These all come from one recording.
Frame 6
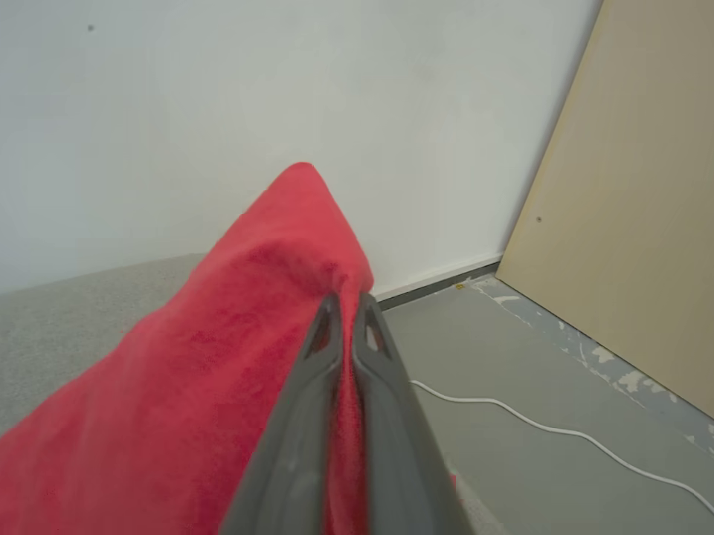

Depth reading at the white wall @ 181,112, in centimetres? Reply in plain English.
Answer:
Looks like 46.4 cm.
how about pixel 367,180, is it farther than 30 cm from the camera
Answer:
yep
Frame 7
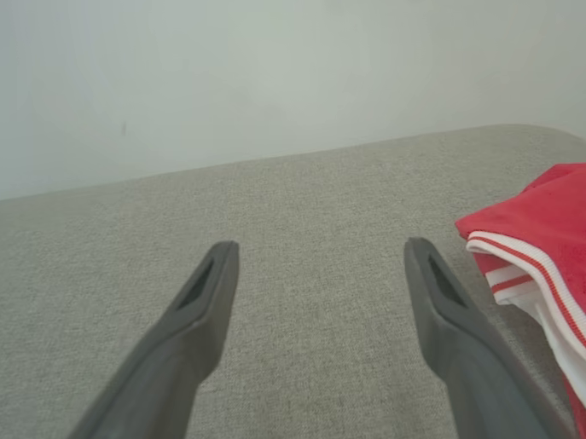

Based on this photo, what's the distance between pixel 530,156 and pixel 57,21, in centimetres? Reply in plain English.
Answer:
It comes to 51.4 cm.
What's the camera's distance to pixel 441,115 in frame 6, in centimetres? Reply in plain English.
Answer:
Somewhere near 67.4 cm.
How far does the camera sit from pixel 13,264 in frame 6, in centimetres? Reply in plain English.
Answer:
43.7 cm or so.
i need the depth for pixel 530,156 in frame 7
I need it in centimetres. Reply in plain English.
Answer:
I'd estimate 34.8 cm.
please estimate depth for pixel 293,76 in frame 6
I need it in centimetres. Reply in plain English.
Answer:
51.3 cm from the camera.
